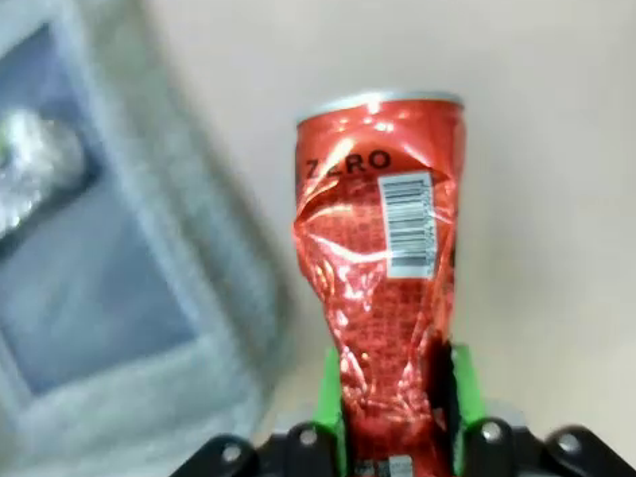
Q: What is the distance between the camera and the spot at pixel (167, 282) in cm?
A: ~26.0 cm.
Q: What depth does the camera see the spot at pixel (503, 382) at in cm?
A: ~25.4 cm.
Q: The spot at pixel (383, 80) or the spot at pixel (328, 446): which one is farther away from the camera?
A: The spot at pixel (383, 80).
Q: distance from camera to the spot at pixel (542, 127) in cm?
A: ~23.1 cm.
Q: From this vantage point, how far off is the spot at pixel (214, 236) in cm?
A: ~24.9 cm.
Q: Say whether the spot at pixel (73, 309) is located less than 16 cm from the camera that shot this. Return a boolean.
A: False
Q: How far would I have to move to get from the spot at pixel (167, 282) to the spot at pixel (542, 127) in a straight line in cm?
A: ~21.4 cm.
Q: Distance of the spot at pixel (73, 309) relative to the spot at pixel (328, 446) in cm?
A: ~22.7 cm.
